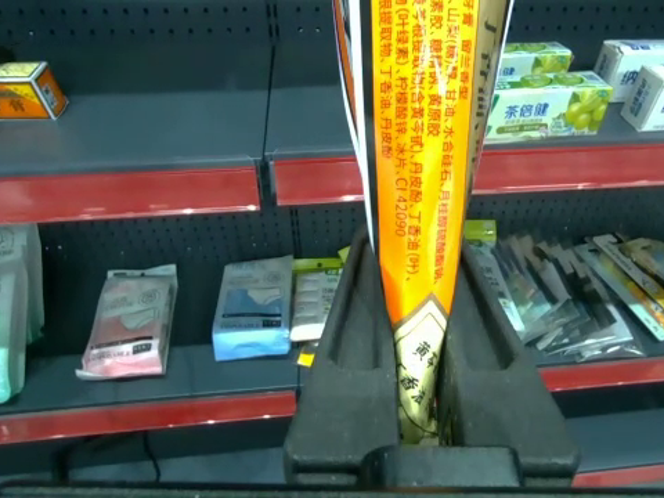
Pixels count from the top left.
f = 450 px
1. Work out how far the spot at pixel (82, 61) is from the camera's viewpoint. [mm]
588 mm
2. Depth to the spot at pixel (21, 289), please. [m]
0.759 m
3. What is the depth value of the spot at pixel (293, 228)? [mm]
890 mm
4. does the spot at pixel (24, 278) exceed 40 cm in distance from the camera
yes
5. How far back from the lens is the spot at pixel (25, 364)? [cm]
76.7 cm
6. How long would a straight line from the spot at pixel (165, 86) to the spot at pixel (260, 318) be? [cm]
38.1 cm
